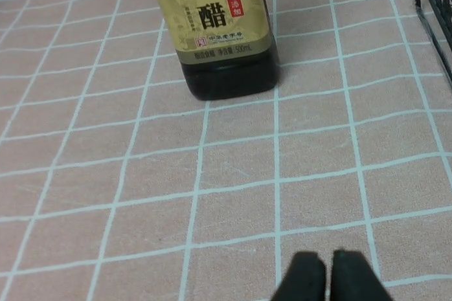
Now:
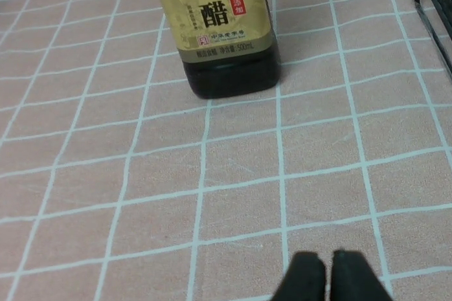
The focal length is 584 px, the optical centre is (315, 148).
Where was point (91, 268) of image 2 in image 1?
[84, 269]
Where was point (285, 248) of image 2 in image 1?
[278, 253]
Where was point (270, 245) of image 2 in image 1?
[263, 249]
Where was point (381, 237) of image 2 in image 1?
[375, 244]
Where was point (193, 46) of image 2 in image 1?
[191, 47]
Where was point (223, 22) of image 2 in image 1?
[221, 24]
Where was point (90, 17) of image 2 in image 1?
[92, 17]
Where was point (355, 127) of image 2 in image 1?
[352, 134]
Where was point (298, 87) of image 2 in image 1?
[297, 89]
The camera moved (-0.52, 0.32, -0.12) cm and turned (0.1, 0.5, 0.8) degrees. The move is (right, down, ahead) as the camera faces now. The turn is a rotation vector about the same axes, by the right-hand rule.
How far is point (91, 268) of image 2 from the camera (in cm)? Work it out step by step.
Match in image 1: (84, 269)
Lens distortion: small
With the camera's turn undone = (84, 269) rotated by (-0.1, -0.5, -0.8) degrees = (80, 274)
Parallax in x = 80 - 91 = -11 px
Pixels from centre = 80 - 315 = -235 px
Depth = (focal length * move right - pixels from centre * move ahead) / parallax = (584 * (-0.52) - (-235) * (-0.12)) / (-11) = (-303.68 - 28.2) / (-11) = -331.88 / (-11) = 30.2 cm
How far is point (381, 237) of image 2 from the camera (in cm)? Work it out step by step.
Match in image 1: (375, 244)
Lens distortion: small
With the camera's turn undone = (375, 244) rotated by (-0.1, -0.5, -0.8) degrees = (371, 244)
Parallax in x = 371 - 381 = -10 px
Pixels from centre = 371 - 315 = 56 px
Depth = (focal length * move right - pixels from centre * move ahead) / parallax = (584 * (-0.52) - 56 * (-0.12)) / (-10) = (-303.68 - (-6.72)) / (-10) = -296.96 / (-10) = 29.7 cm
